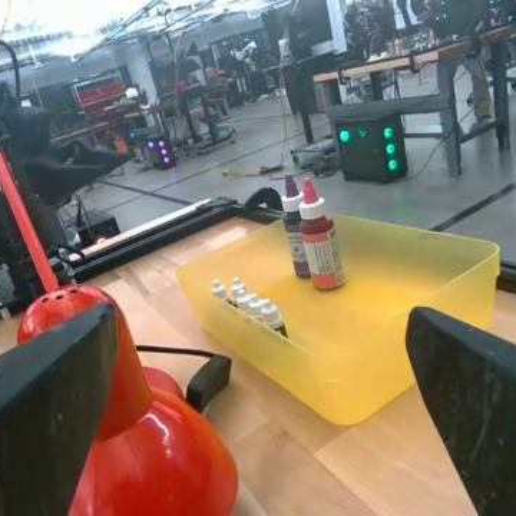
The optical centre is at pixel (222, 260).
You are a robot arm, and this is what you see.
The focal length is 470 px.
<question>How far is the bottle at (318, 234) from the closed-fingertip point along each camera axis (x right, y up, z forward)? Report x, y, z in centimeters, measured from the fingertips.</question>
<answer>9.2, 4.4, 37.3</answer>
